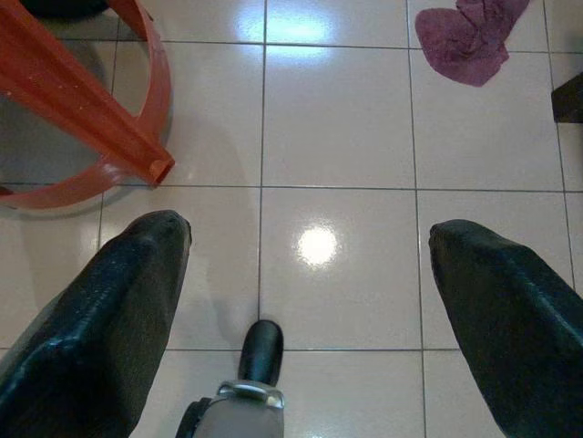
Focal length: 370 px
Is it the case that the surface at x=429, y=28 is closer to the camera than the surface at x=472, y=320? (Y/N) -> N
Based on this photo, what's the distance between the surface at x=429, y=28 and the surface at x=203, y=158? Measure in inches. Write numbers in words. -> twenty-one inches
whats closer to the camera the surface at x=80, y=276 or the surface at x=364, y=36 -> the surface at x=80, y=276
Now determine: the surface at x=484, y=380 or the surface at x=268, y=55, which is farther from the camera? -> the surface at x=268, y=55
